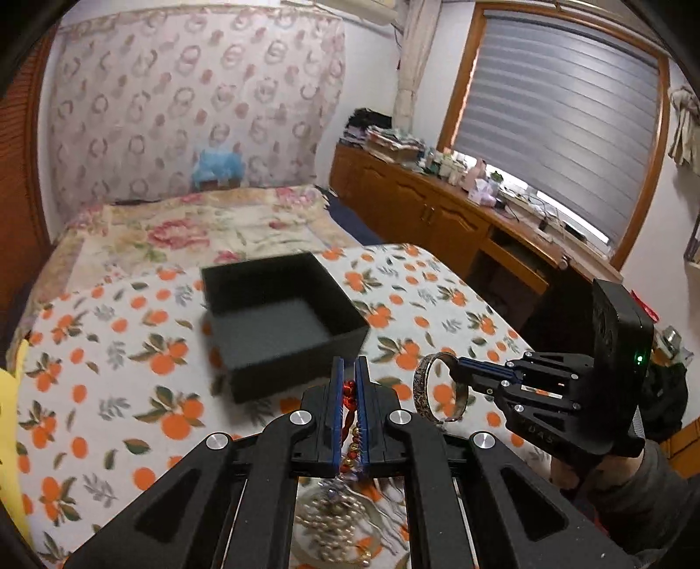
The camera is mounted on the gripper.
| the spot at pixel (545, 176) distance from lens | 1.203 m |
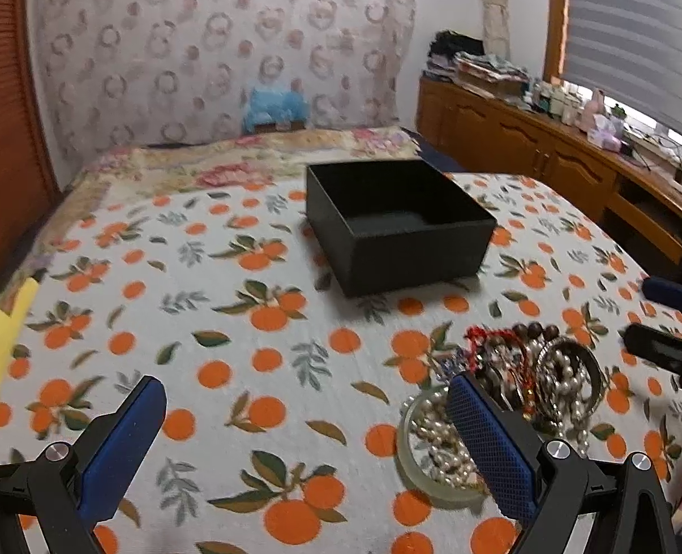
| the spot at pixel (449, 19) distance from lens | 1.806 m |
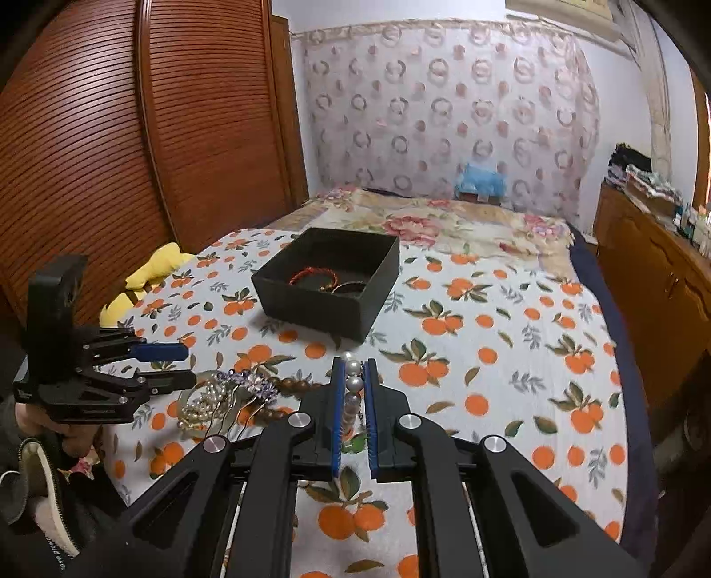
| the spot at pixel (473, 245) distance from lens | 0.989 m |
